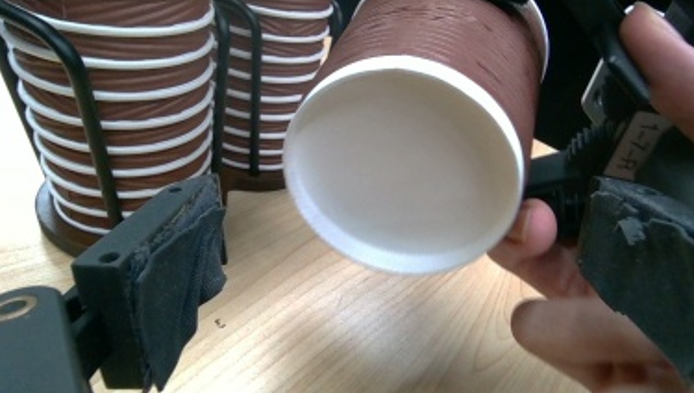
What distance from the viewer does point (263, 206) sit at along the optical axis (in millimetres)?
290

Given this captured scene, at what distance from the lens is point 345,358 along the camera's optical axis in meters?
0.208

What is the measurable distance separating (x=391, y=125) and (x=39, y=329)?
0.240ft

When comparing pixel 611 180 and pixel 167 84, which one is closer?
pixel 611 180

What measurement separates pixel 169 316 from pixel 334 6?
262 millimetres

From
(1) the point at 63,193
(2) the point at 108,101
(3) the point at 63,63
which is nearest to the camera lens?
(3) the point at 63,63

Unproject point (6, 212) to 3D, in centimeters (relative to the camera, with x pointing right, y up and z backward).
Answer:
(-20.0, -0.9, -24.1)

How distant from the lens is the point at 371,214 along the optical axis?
10.6 centimetres

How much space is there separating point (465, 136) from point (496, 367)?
17.9 centimetres

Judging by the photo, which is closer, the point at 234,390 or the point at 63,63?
the point at 63,63

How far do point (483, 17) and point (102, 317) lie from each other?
4.63 inches

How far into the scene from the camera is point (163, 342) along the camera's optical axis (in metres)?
0.073

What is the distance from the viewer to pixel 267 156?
0.974ft

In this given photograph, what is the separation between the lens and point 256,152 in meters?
0.288

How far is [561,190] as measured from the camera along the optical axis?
0.157m

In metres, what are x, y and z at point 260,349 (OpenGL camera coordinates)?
(-0.043, -0.076, -0.204)

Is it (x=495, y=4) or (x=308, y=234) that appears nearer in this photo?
(x=495, y=4)

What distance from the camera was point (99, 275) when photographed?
0.206 feet

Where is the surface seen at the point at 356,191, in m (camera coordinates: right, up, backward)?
(0.002, 0.001, -0.104)

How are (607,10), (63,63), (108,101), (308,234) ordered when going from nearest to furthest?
(607,10) → (63,63) → (108,101) → (308,234)

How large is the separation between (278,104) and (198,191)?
19.9 cm

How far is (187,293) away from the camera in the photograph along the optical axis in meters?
0.081

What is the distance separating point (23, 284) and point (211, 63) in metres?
0.146
